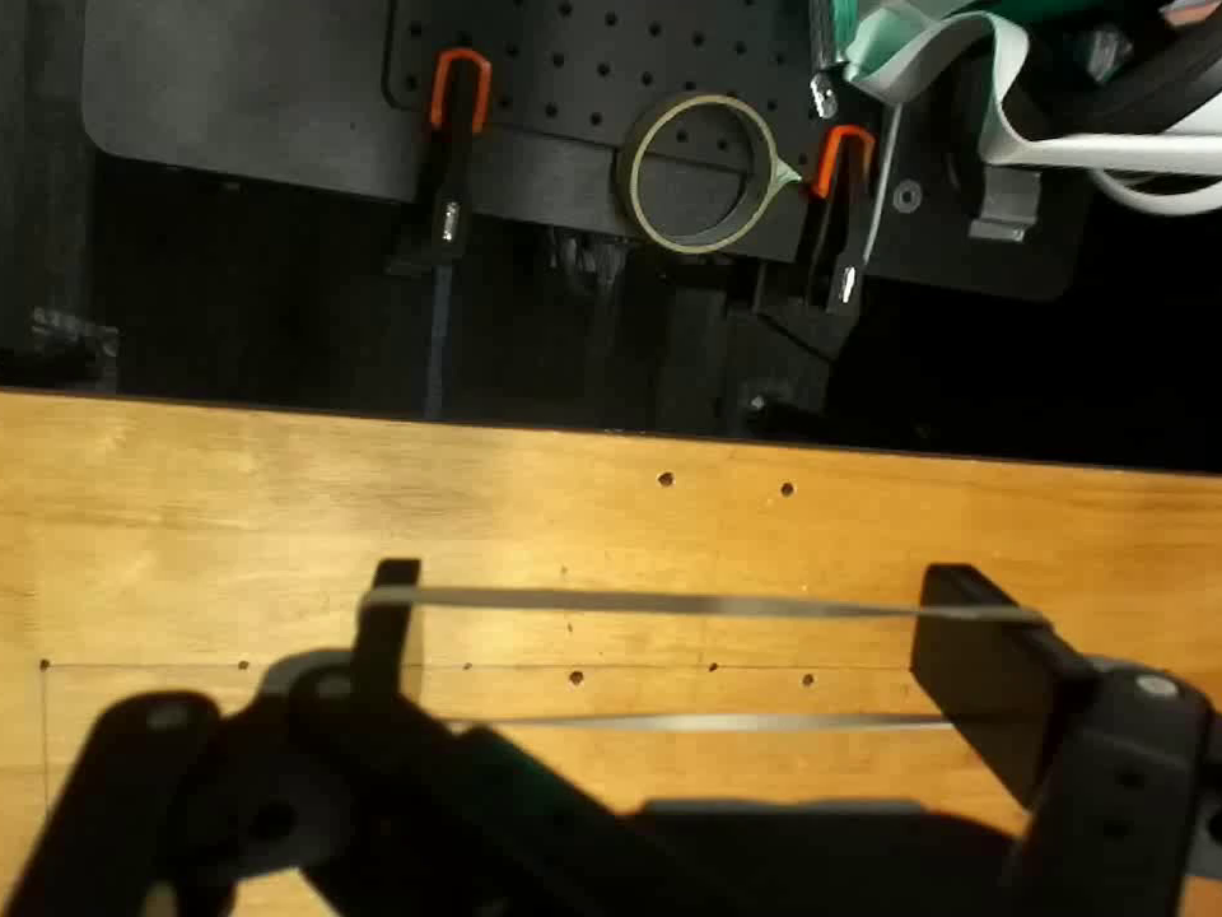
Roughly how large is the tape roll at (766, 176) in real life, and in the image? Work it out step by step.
Real size: about 9.1 cm
Opposite edges: (640, 229), (757, 112)
Apparent size = sqrt((757 - 640)^2 + (229 - 112)^2) = 165 px
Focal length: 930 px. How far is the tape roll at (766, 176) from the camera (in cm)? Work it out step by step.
Distance = focal length * real size / apparent size = 930 * 9.1 / 165 = 51.3 cm
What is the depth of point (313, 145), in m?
0.490
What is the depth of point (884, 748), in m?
0.636
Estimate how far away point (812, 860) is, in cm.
8.9
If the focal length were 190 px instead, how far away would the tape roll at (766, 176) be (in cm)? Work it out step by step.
Distance = focal length * real size / apparent size = 190 * 9.1 / 165 = 10.5 cm
